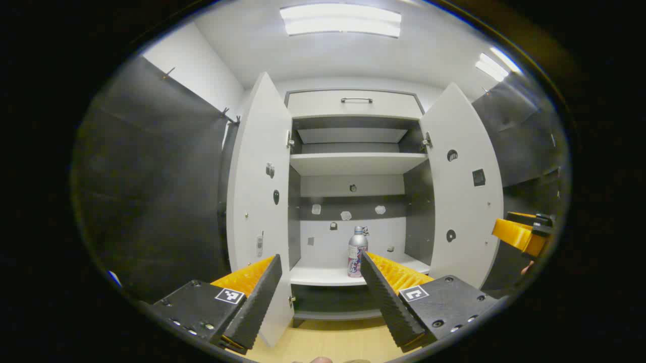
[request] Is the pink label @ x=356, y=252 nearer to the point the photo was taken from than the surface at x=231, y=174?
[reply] No.
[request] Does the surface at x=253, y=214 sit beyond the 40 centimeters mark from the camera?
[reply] No.
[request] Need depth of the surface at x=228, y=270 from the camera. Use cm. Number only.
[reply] 79.8
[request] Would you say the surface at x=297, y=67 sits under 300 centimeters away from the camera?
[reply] Yes.
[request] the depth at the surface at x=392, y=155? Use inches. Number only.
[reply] 18.7
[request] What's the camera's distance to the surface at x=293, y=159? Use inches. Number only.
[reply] 19.9
